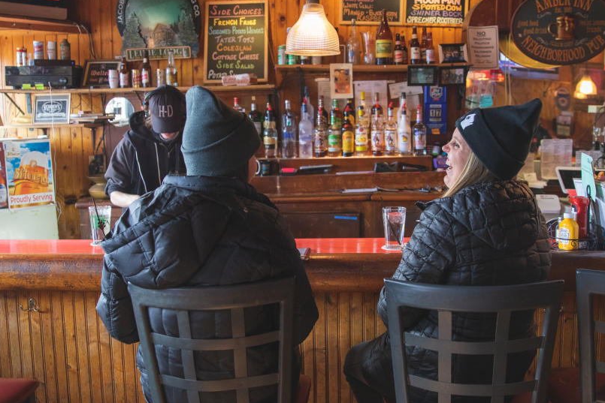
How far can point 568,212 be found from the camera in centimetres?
219

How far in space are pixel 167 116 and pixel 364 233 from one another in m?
1.94

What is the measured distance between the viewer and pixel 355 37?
15.8ft

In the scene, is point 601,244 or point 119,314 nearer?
point 119,314

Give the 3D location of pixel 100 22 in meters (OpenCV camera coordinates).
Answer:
(-1.73, -1.53, 4.95)

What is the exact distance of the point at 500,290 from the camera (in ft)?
4.15

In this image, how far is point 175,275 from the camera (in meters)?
1.39

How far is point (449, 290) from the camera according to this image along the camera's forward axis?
1266 mm

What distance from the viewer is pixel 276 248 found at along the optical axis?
4.83ft

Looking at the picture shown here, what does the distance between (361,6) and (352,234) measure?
6.46 feet

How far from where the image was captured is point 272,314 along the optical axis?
1499 millimetres

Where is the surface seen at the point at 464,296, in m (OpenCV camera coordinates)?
(0.35, 0.21, 1.26)

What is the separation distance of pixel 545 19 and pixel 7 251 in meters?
3.76

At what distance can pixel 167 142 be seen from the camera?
10.3 ft

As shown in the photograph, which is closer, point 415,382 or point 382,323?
point 415,382

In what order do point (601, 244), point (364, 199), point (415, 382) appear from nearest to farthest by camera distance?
1. point (415, 382)
2. point (601, 244)
3. point (364, 199)

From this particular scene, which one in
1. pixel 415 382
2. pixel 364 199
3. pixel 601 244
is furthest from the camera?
pixel 364 199

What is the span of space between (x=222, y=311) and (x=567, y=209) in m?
1.50

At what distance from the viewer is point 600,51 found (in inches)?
163

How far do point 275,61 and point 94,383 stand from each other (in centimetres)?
330

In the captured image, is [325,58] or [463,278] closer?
[463,278]

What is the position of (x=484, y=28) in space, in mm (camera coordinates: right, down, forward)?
(1445, -1373, 4596)

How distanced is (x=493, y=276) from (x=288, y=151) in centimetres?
348
